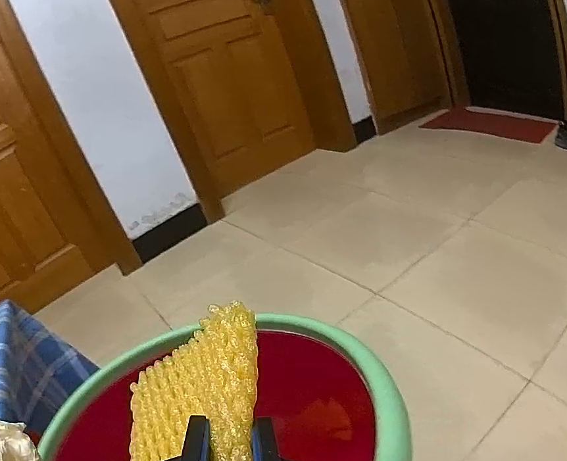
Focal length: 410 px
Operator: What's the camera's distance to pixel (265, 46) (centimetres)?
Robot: 202.5
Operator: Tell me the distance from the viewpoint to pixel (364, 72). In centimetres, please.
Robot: 215.3
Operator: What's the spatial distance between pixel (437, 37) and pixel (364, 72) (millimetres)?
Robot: 693
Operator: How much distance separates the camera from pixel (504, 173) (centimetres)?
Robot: 154.8
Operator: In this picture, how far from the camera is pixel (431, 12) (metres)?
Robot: 2.232
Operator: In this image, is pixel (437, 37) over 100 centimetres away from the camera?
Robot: Yes.
